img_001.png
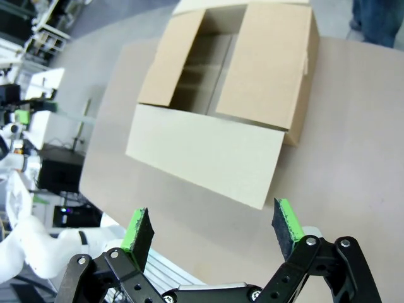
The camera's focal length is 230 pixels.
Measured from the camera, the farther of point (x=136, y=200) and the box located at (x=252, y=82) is point (x=136, y=200).
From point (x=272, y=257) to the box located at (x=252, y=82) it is 321 mm.
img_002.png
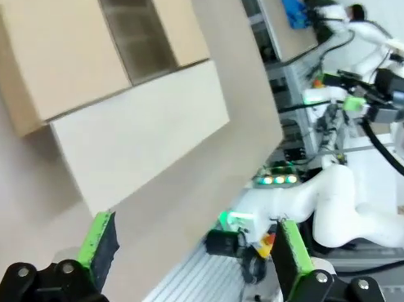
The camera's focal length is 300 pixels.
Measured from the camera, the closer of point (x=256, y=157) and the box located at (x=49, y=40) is the box located at (x=49, y=40).
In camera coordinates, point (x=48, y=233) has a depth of 367 mm.
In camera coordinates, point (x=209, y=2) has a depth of 767 mm.
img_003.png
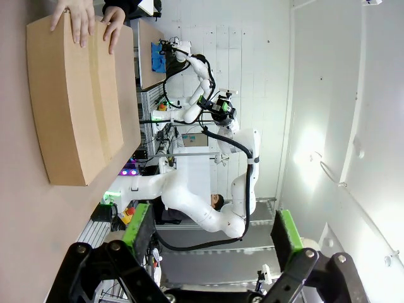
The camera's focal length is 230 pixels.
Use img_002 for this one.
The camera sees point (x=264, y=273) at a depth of 1098 mm.
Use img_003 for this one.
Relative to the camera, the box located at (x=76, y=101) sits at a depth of 386 mm.
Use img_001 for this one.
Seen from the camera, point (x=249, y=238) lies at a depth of 433 mm.
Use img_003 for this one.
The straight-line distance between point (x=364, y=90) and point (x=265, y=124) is 1920 mm.
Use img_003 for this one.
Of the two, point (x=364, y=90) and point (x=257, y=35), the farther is point (x=257, y=35).
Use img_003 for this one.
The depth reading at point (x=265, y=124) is 3599 mm.
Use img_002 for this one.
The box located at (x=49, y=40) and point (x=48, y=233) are 259 mm apart.
